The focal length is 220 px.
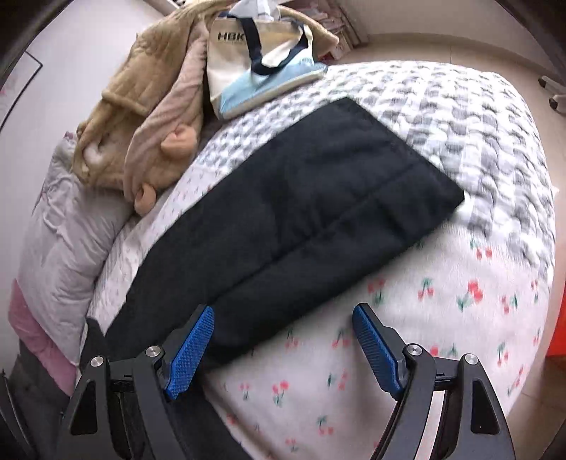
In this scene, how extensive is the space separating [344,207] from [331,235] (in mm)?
18

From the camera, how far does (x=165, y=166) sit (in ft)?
1.255

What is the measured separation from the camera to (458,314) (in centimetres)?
8.1

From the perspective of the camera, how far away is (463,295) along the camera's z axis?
83 mm

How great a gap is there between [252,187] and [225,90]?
30.9 centimetres

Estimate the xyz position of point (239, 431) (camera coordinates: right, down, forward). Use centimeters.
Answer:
(-3.4, 14.7, 12.5)

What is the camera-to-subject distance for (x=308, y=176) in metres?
0.146

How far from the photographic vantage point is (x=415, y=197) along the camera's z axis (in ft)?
0.339

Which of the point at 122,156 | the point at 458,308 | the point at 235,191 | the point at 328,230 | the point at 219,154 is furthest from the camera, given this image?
the point at 122,156

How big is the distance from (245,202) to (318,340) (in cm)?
12.4

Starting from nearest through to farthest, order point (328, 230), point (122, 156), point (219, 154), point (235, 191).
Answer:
1. point (328, 230)
2. point (235, 191)
3. point (219, 154)
4. point (122, 156)

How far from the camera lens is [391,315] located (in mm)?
104

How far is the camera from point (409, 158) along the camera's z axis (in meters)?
0.114

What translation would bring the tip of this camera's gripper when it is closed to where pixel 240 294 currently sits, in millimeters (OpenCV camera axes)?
(-29, -5, 12)

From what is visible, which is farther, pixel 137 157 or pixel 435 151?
pixel 137 157

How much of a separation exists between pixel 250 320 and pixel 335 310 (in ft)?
0.174

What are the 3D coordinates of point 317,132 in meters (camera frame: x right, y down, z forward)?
(0.029, -0.094, 0.161)

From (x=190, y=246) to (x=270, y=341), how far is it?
5.05 inches

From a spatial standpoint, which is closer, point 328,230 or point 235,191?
point 328,230

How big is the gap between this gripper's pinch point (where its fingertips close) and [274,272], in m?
0.022

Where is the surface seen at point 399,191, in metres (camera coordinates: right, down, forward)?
(0.066, -0.031, 0.108)

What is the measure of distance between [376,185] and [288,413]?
0.496ft

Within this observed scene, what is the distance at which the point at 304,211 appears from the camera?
137 millimetres

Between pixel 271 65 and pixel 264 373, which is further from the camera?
pixel 271 65

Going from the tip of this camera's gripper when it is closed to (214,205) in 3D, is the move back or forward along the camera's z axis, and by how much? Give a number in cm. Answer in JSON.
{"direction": "forward", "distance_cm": 8.0}

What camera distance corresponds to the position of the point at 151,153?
0.357 metres

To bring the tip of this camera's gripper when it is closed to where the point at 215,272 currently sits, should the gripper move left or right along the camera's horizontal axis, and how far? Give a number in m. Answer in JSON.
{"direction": "left", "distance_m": 0.053}
